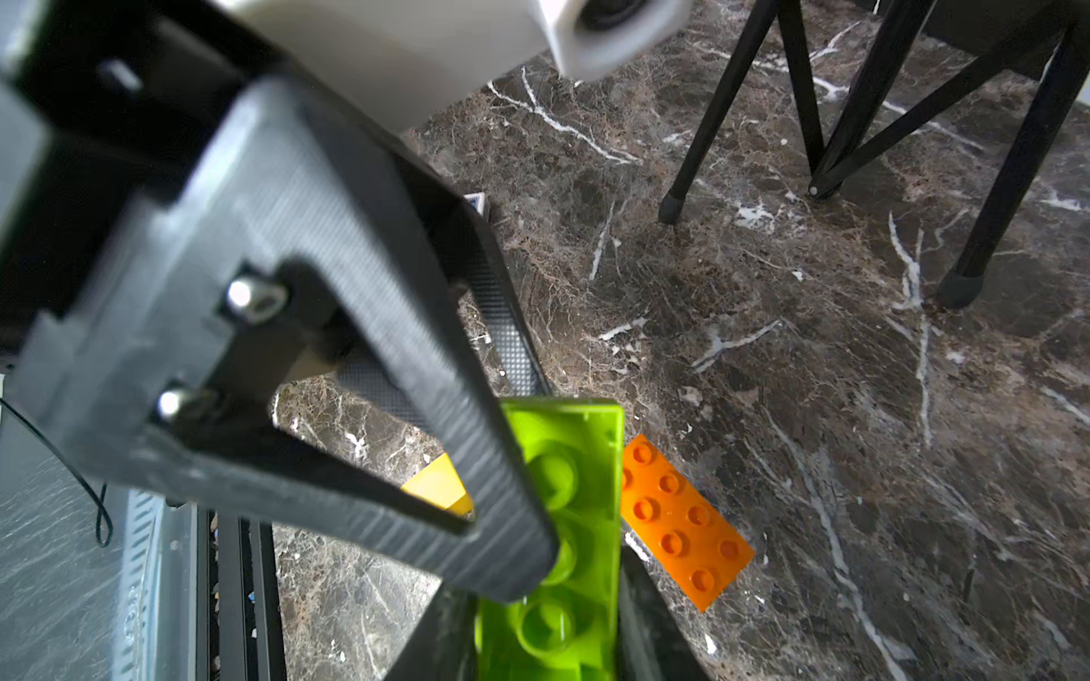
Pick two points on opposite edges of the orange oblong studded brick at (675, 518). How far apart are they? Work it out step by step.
True size ≈ 3.1 cm
Edges: (647, 545), (701, 494)
Apparent size = √((701 − 647)² + (545 − 494)²) = 74 px
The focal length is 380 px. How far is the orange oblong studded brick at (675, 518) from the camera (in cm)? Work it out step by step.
Depth = focal length × true size / apparent size = 380 × 3.1 / 74 = 15.9 cm
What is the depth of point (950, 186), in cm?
29.2
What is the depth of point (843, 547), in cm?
21.9
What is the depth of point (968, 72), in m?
0.19
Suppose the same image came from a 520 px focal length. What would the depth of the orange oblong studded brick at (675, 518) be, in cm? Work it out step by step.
Depth = focal length × true size / apparent size = 520 × 3.1 / 74 = 21.8 cm
